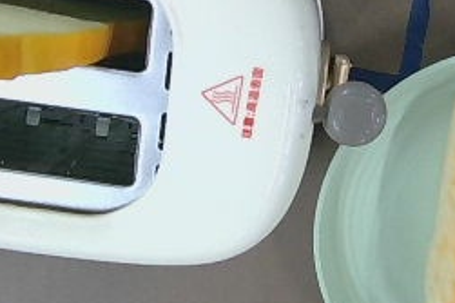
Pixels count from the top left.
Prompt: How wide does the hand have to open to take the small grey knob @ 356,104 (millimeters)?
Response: 22 mm

